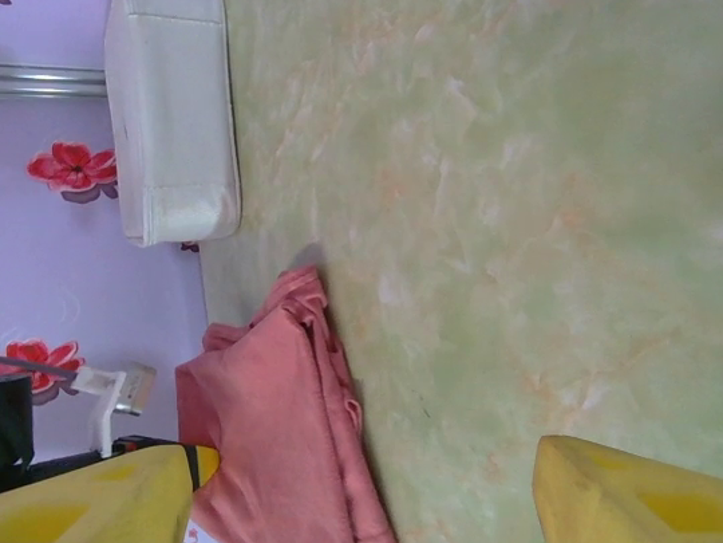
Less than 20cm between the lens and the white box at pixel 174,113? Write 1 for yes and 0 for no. 0
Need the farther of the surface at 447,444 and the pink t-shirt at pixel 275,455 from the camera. The pink t-shirt at pixel 275,455
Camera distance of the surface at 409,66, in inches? Around 9.9in
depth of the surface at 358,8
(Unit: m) Around 0.286m
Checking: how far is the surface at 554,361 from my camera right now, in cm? Around 19.5cm
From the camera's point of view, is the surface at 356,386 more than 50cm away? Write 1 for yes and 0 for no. 0
